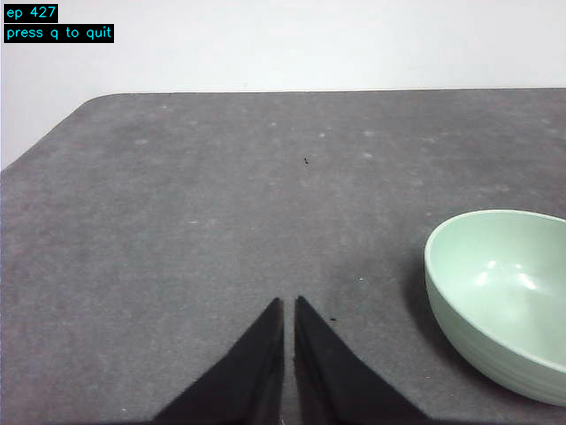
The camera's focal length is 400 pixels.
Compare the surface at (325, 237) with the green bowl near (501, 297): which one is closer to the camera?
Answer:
The green bowl near (501, 297).
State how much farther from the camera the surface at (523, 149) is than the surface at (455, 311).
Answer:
Approx. 298 mm.
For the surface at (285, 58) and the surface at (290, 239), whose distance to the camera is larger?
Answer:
The surface at (285, 58).
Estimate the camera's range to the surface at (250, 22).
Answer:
Approx. 652 mm.
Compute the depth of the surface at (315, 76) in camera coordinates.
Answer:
Approx. 706 mm.
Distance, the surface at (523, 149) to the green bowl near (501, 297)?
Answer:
Approx. 301 mm.
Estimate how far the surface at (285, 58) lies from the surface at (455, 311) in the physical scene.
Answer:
Approx. 577 mm.
